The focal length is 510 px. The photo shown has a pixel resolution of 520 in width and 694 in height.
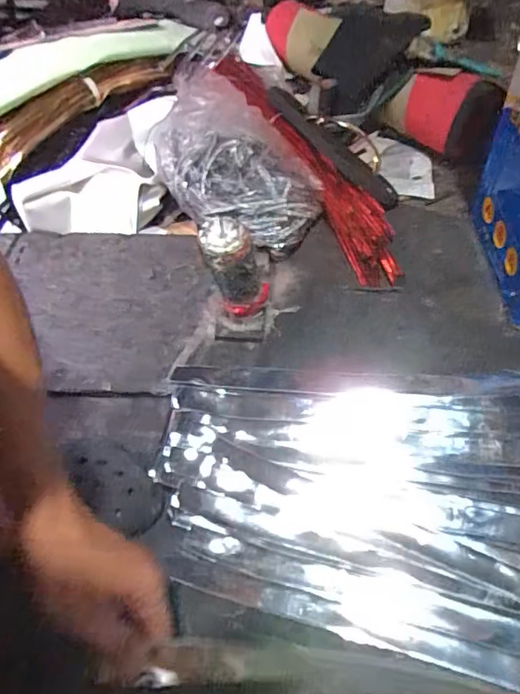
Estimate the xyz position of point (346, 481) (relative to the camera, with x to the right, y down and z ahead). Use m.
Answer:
(0.092, 0.139, 0.548)

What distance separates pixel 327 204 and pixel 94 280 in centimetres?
32.8

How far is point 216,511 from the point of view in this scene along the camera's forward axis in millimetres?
544

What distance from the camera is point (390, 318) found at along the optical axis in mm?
648

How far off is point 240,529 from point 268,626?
0.289 feet

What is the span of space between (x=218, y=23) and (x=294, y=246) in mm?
734

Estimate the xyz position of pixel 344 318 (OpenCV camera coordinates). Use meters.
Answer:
(0.111, -0.038, 0.657)

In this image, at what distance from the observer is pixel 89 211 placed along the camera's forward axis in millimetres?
739

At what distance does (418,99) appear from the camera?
2.622 ft

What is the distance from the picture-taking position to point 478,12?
960mm

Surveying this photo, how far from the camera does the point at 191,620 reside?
0.51 metres

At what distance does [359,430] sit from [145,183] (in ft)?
1.49

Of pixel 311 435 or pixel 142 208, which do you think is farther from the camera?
pixel 142 208

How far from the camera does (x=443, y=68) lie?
29.56 inches

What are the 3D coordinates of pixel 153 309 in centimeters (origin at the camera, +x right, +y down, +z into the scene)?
(-13.2, -5.0, 67.1)

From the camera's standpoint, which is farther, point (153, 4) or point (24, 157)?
point (153, 4)

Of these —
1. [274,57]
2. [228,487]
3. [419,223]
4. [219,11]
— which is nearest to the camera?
[228,487]

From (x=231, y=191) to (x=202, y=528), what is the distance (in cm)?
42.4

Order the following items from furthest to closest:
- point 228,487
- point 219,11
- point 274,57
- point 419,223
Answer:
point 219,11 > point 274,57 > point 419,223 > point 228,487

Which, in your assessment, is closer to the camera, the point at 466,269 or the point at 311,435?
the point at 311,435

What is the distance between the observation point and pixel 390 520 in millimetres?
530

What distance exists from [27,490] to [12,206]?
463 millimetres

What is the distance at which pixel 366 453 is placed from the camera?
559 mm
